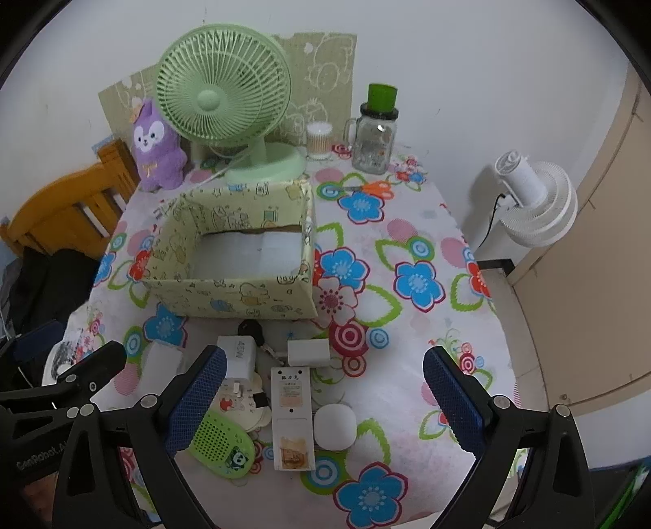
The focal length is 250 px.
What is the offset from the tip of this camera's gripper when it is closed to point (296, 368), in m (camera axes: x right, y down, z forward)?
(-0.032, 0.065, 0.139)

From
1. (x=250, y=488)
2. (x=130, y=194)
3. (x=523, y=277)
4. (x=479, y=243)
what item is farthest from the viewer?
(x=523, y=277)

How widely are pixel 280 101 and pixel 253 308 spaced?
0.28 meters

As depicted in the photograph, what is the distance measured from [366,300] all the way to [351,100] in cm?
45.0

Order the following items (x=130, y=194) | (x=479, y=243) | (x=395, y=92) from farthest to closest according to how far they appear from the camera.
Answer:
1. (x=479, y=243)
2. (x=130, y=194)
3. (x=395, y=92)

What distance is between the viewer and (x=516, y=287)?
3.740 ft

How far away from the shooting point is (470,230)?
2.941 ft

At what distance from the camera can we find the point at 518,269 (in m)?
1.09

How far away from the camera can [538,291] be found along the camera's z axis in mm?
963

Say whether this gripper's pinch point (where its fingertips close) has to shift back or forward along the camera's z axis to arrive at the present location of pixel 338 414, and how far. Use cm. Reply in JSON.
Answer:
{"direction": "forward", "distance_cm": 11.5}

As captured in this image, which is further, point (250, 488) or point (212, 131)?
point (212, 131)

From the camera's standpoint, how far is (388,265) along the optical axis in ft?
1.19

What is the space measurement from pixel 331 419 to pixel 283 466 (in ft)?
0.25

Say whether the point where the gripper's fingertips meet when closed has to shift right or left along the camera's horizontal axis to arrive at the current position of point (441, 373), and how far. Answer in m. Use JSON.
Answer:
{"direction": "right", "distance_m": 0.047}

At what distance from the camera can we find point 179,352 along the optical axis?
0.862 feet

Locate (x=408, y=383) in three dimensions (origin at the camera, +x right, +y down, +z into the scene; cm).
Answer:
(10.4, 12.8, 27.4)

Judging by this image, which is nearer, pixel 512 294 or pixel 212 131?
pixel 212 131

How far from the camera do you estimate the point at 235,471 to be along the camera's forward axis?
0.21 m

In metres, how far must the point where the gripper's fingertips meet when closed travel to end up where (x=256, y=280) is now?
0.13

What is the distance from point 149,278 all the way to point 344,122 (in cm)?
52.0

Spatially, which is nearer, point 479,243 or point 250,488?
point 250,488

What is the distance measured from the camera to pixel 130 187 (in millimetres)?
486

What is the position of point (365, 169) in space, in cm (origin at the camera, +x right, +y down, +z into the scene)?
(8.6, -22.4, 47.5)

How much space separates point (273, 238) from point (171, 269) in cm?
16.1

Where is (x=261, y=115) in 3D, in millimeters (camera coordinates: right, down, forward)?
(-87, -231, 293)

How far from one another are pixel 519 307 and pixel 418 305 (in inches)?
50.72

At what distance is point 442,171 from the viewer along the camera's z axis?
65.0cm
